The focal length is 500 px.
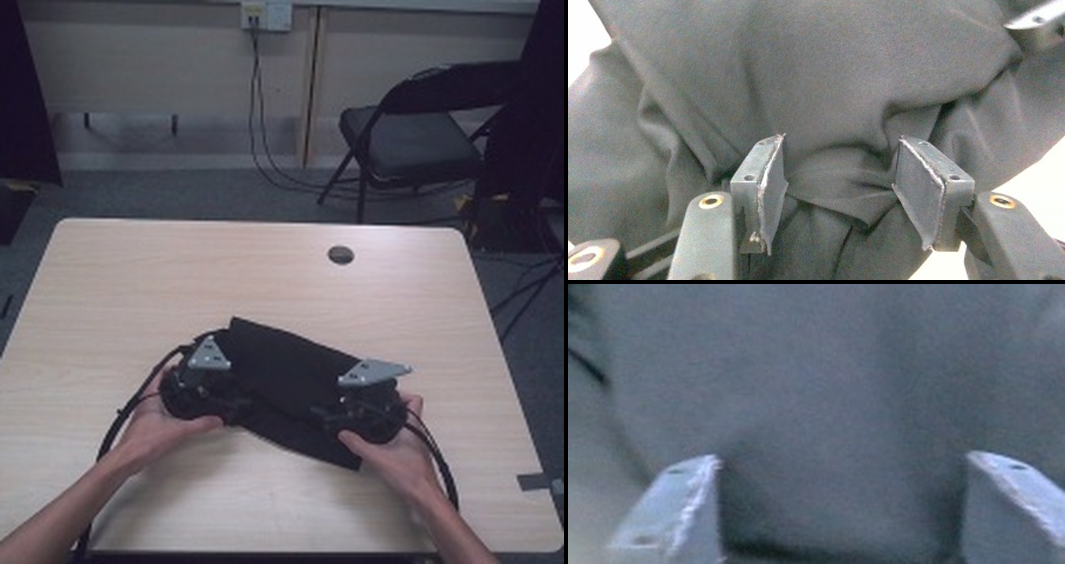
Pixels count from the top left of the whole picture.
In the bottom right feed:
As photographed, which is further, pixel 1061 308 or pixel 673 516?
pixel 1061 308

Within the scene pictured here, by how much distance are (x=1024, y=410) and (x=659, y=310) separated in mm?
112

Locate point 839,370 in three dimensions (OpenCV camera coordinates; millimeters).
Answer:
(6, -15, 143)

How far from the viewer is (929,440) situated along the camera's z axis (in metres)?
0.13

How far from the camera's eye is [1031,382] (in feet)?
0.43

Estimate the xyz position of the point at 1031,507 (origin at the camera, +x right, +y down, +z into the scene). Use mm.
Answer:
(34, 13, 81)

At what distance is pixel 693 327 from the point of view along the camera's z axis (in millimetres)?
156

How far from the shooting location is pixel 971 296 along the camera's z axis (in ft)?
0.46

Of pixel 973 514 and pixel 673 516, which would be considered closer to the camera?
pixel 673 516

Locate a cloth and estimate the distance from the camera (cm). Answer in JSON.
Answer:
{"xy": [828, 333], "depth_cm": 15.0}

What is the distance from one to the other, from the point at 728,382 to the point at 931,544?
7.1cm

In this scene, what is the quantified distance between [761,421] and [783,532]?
33mm

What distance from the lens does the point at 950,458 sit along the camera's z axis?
0.416ft

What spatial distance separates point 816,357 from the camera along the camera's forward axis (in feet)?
0.48

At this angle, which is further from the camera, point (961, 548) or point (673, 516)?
point (961, 548)

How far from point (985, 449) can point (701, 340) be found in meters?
0.09

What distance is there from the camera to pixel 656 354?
150 millimetres

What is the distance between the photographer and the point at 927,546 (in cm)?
11.0
